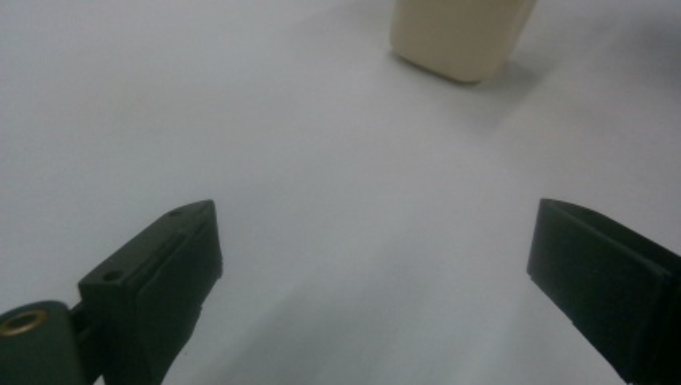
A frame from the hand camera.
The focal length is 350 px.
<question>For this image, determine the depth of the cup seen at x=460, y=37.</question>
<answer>22.0 centimetres</answer>
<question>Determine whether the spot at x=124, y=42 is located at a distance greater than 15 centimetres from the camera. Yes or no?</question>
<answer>yes</answer>
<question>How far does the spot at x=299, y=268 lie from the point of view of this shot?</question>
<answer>14.3 centimetres</answer>
